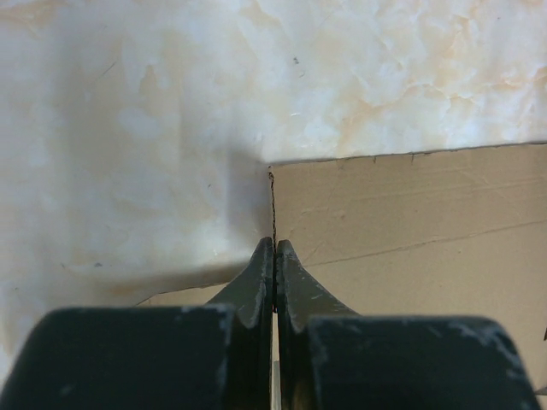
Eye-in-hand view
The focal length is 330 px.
Query: farther from camera: the spot at pixel 359,140 or the spot at pixel 463,171?
Result: The spot at pixel 463,171
Query: farther from camera: the spot at pixel 301,239 or the spot at pixel 246,32?
Result: The spot at pixel 301,239
Query: farther from camera: the spot at pixel 18,332 or the spot at pixel 485,140?
Result: The spot at pixel 485,140
Query: Report the depth value at the spot at pixel 477,162.
Result: 22.6 centimetres
Query: Not the pixel distance, the real one: how far is the spot at pixel 485,140 from the spot at pixel 463,171?
Result: 2.6 centimetres
Query: Q: distance between the spot at pixel 18,332 and the spot at pixel 301,239?
Result: 15.1 centimetres
Query: Tell me how far it is between the spot at pixel 477,162 and the spot at pixel 359,140.
Result: 9.5 centimetres
